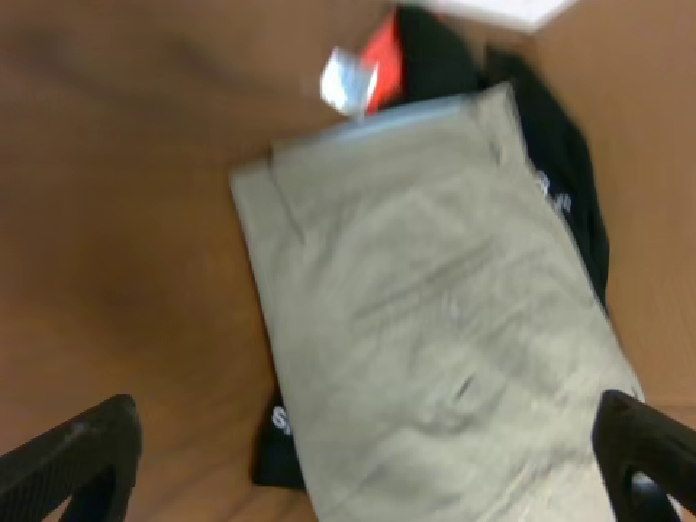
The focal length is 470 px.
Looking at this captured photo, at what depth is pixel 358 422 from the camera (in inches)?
10.62

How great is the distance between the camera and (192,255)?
0.836 feet

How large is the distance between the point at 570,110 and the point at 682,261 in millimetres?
179

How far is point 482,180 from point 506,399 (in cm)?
15.5

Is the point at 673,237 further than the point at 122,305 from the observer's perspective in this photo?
Yes

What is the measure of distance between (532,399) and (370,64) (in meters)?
0.267

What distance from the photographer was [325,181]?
296 mm

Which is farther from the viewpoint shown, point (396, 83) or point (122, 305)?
point (396, 83)

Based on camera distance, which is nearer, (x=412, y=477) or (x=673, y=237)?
(x=412, y=477)

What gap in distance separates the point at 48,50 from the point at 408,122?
215 millimetres

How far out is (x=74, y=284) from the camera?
222 millimetres

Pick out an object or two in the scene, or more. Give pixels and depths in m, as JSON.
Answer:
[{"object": "white tag", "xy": [371, 76], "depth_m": 0.342}, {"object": "black garment", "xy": [567, 152], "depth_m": 0.415}, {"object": "khaki-beige shorts", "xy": [440, 290], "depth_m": 0.308}]

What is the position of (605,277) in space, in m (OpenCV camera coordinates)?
(0.242, 0.016, 0.432)

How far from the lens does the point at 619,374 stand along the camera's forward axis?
362 millimetres

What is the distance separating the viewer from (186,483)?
23.1cm

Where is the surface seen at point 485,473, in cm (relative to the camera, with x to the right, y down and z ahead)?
(8.6, 13.2, 29.0)

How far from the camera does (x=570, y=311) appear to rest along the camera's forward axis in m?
0.353

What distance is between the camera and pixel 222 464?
0.793 feet
